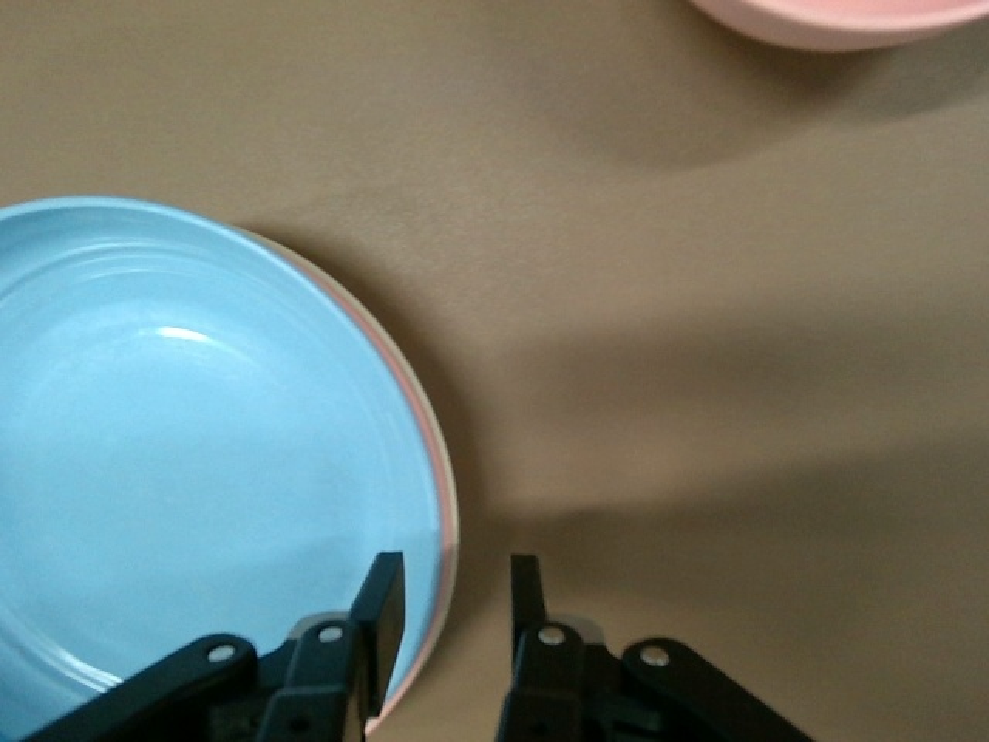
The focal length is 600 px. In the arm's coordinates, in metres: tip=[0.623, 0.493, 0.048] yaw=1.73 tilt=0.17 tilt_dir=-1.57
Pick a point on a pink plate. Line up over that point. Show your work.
Pink plate: pixel (445, 512)
Where the gripper would land: (490, 528)
Offset right in the image ≈ -0.009 m
Offset up in the image ≈ 0.015 m
Image right, in the arm's axes = (cos(yaw), sin(yaw)) = (cos(1.73), sin(1.73)) = (-0.159, 0.987)
Image up, in the arm's axes = (-sin(yaw), cos(yaw)) = (-0.987, -0.159)
Move = offset right · image right + offset up · image up = -0.009 · (-0.159, 0.987) + 0.015 · (-0.987, -0.159) = (-0.013, -0.011) m
Goal = tip + move = (0.623, 0.493) + (-0.013, -0.011) = (0.610, 0.482) m
Length of the move = √((-0.013)² + (-0.011)²) = 0.017 m
Lined up before the move (within 0.02 m)? 0.017 < 0.02, so yes
